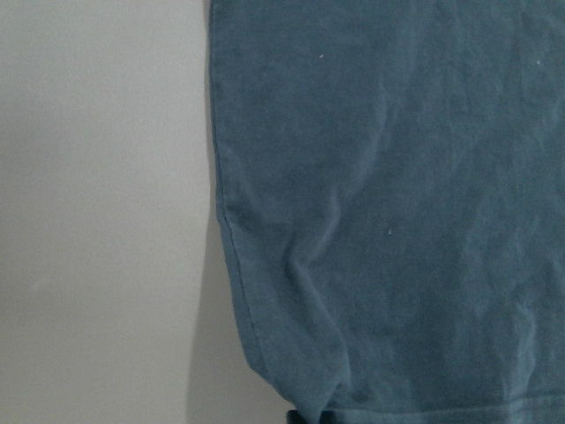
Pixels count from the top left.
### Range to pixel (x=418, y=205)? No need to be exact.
It's 22 cm away.

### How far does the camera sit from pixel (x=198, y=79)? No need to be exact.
Close to 22 cm.

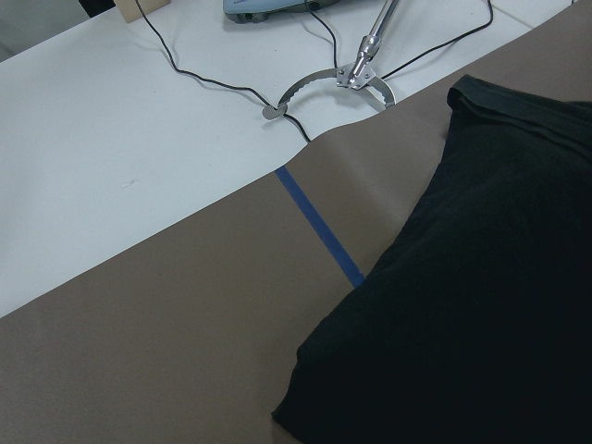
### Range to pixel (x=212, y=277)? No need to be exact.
It's 33 cm away.

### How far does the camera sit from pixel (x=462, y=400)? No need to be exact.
Close to 25 cm.

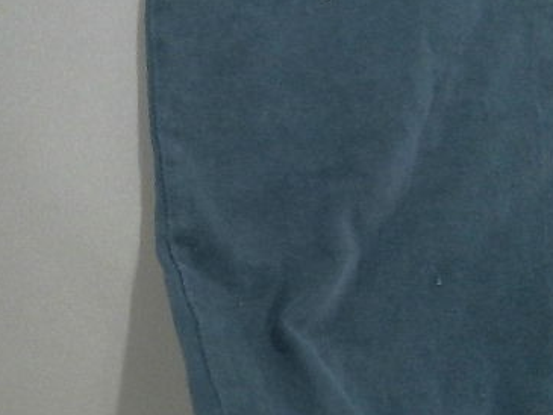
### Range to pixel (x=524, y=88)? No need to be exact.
It's 25 cm away.

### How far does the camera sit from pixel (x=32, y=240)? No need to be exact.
Close to 21 cm.

